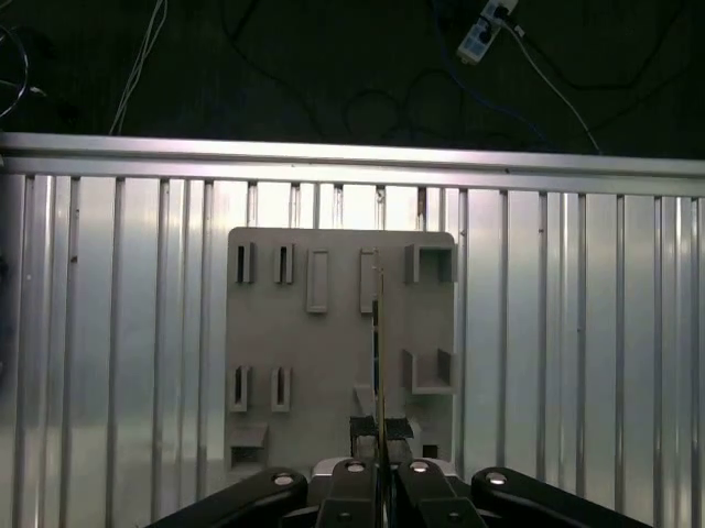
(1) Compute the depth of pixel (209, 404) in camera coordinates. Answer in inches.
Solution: 15.5
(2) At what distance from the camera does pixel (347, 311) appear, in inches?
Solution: 15.7
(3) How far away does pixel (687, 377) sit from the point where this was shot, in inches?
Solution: 16.8
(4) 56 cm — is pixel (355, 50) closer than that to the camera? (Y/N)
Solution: N.
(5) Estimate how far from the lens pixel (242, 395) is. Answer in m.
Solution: 0.367
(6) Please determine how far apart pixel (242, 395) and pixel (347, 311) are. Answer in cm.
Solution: 11.5
